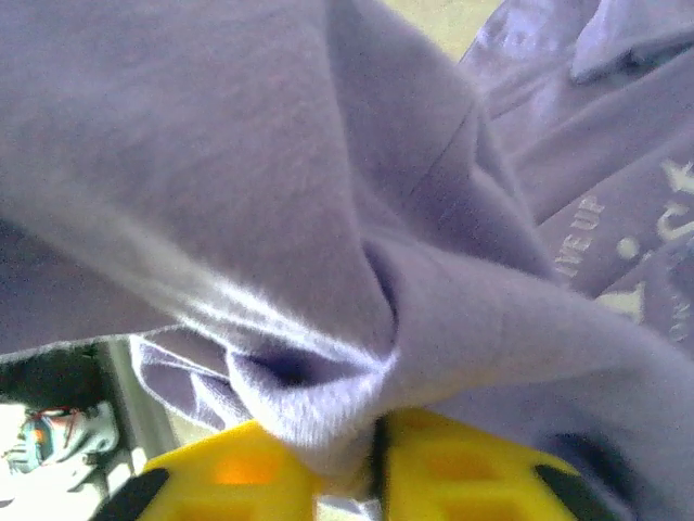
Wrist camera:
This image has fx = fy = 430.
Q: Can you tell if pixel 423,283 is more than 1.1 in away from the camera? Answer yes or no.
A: yes
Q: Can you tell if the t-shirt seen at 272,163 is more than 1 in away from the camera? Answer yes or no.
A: yes
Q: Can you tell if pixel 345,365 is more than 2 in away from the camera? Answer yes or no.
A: yes
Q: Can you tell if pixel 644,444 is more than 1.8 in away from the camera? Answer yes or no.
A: yes
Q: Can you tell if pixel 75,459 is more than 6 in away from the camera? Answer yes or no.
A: yes
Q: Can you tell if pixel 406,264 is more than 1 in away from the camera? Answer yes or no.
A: yes
